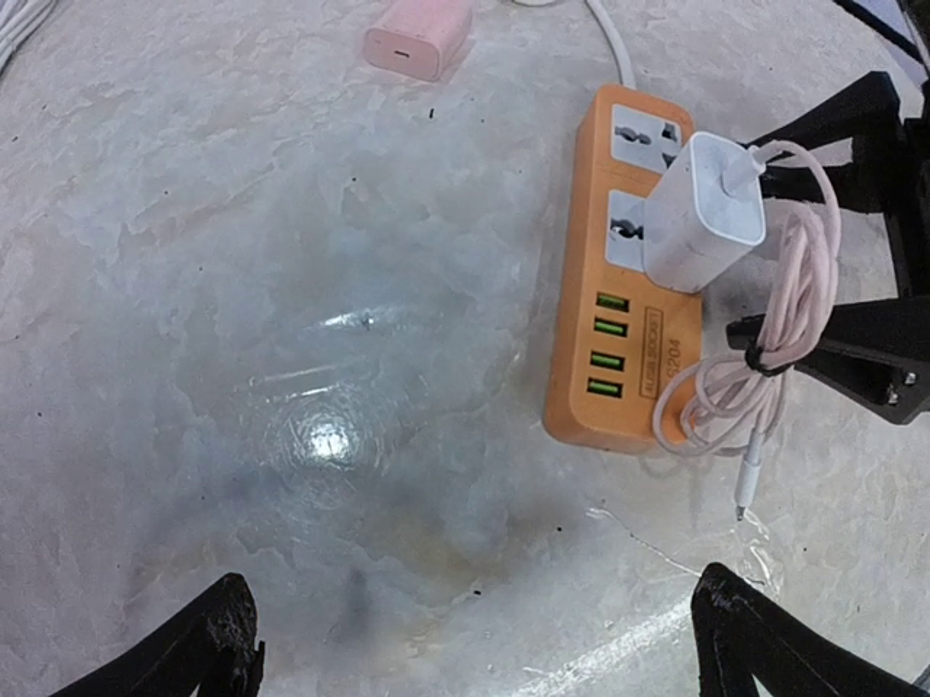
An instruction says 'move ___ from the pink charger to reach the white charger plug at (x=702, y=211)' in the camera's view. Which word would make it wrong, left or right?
left

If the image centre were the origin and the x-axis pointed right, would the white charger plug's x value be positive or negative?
positive

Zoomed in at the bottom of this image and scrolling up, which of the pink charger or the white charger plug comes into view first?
the white charger plug

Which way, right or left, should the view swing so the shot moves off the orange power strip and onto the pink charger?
left

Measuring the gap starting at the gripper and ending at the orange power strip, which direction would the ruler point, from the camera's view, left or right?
right

